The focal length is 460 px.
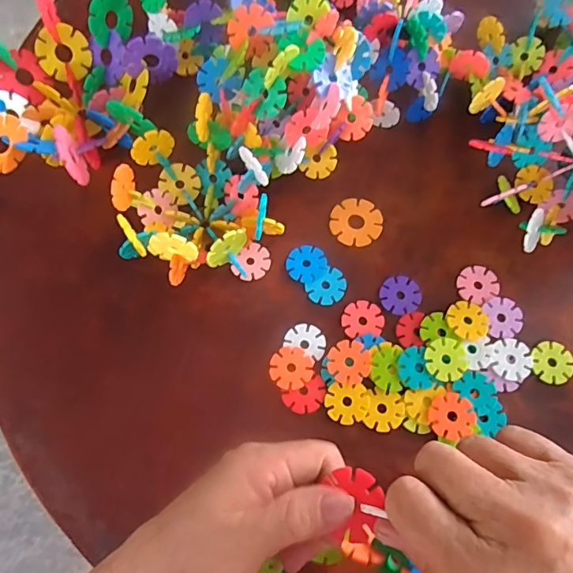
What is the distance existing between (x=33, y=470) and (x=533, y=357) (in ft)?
1.22

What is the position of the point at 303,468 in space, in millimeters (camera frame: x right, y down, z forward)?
(8, 88, 224)

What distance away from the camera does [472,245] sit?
15.05 inches

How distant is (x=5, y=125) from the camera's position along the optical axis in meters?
0.34

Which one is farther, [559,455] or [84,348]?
[84,348]

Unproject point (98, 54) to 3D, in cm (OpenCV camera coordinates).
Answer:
(-16.0, -19.7, 39.4)

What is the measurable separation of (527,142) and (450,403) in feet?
0.72

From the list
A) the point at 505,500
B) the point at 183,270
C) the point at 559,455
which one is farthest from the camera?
the point at 183,270

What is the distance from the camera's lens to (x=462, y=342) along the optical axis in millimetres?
346

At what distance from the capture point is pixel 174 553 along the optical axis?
20.7 centimetres

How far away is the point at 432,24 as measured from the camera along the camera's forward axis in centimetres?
36.7

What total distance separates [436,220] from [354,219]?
2.66 inches

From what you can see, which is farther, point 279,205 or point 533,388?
point 279,205

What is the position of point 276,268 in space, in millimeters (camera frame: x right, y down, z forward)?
(-8, -14, 378)

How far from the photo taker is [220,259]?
0.32 m

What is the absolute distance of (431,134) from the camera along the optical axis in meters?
0.42

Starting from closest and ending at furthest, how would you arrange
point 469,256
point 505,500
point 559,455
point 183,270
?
point 505,500, point 559,455, point 183,270, point 469,256

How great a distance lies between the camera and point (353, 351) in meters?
0.34

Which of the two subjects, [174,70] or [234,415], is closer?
[234,415]

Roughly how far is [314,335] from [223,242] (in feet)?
0.35

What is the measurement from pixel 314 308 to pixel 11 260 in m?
0.25

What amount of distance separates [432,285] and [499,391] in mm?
93

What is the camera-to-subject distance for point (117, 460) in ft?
1.07
